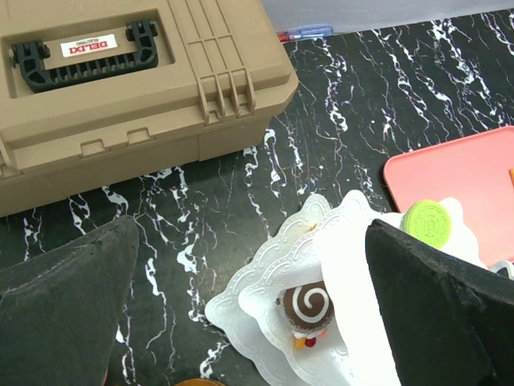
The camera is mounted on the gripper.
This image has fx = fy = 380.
(1) Suppose a robot must pull the tan case at pixel (1, 148), not push it, so it ends up further off-centre in the image. Which side of the tan case at pixel (1, 148) should the gripper hold, right or left?
Solution: Left.
(2) Hit the green toy cookie from its left side, as seen in the image: would it move toward the picture's middle?
Solution: No.
(3) Of the two upright gridlines in a rule-of-thirds overlay, which one, left or right, is more distant from the green toy cookie?
Solution: Left.
